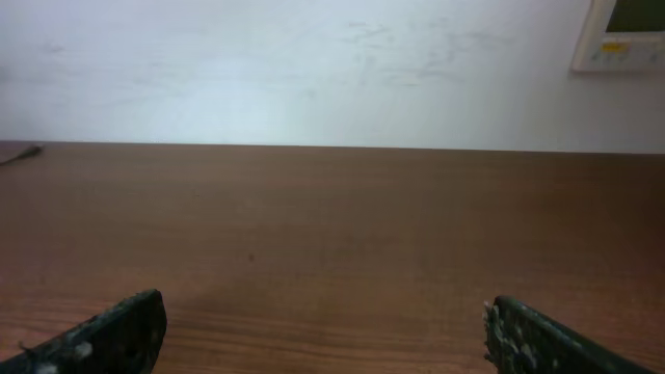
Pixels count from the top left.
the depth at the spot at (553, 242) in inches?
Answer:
15.1
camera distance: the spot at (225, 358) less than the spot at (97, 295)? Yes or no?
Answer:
yes
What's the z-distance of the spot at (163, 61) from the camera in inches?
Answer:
22.9
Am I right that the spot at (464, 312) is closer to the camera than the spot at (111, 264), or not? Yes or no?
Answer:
yes
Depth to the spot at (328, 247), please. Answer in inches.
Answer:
15.1
